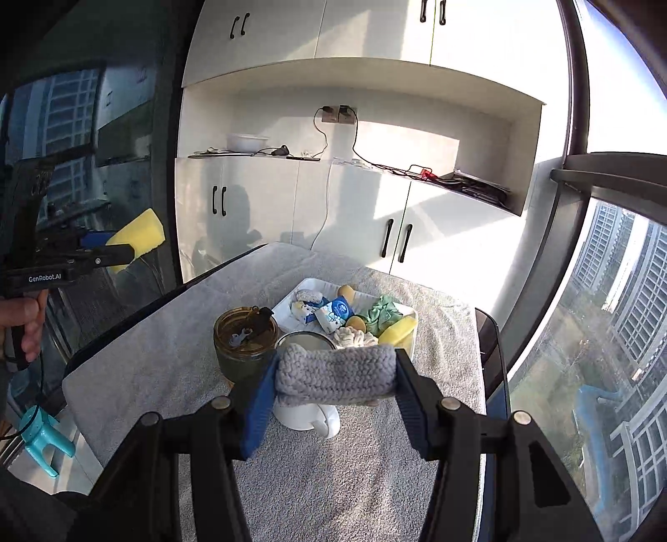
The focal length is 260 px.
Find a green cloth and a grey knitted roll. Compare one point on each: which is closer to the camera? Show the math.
Green cloth: pixel (383, 313), depth ≈ 49.1 cm
Grey knitted roll: pixel (348, 375), depth ≈ 10.3 cm
Depths: 10.3 < 49.1
Answer: grey knitted roll
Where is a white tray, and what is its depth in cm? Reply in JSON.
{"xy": [362, 302], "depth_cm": 59.0}
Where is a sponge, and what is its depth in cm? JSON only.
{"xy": [144, 232], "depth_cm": 18.4}
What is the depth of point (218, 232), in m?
1.084
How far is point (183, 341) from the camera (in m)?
0.408
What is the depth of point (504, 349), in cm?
72.5
